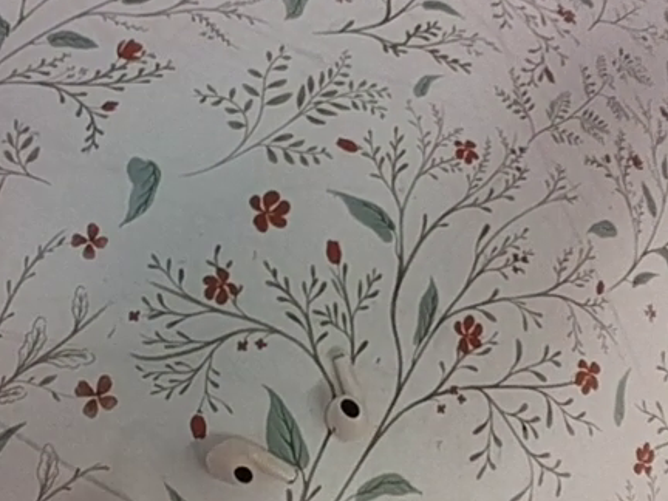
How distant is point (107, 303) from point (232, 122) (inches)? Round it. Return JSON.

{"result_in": 3}

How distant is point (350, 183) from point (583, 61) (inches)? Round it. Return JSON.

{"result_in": 8}

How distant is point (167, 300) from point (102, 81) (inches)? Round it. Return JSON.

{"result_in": 4}

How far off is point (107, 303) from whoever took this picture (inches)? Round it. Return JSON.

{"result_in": 7}

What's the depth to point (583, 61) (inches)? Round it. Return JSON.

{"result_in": 12}

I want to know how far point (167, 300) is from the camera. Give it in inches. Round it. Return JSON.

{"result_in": 7}

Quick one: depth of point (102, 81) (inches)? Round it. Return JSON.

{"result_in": 8}

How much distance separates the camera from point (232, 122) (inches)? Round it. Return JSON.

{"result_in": 8}

